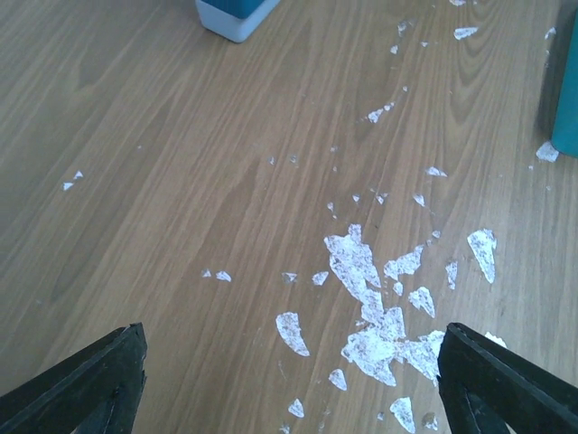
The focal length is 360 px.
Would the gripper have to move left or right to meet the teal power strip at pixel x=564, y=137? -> Right
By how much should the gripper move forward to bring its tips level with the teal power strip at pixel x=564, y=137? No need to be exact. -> 17 centimeters
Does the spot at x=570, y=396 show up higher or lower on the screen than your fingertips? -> Lower
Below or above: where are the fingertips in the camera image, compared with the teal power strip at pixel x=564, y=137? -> Below
